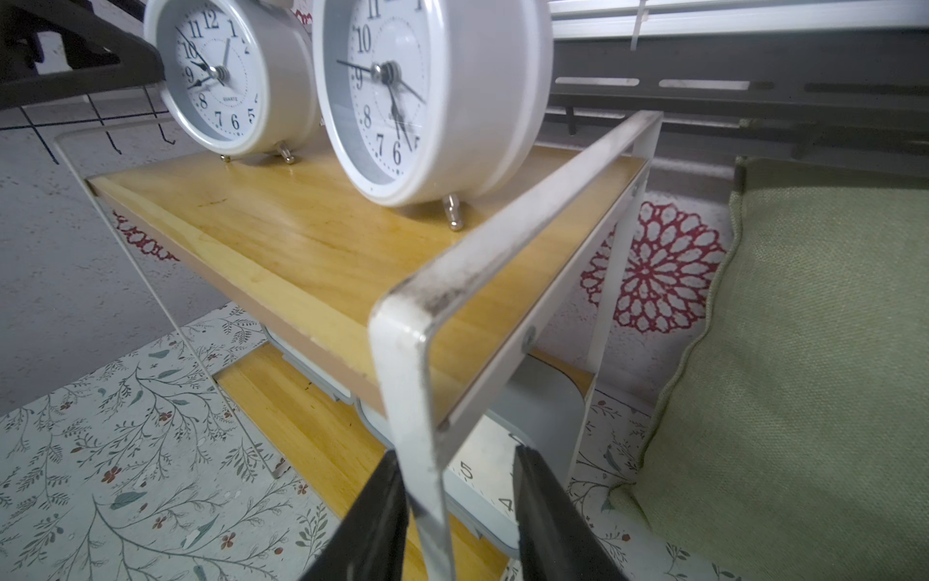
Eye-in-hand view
Prompt: aim check on the round white clock located at 433,73, tolerance 4 cm
Write 1 for yes and 0 for no.
Response: 0

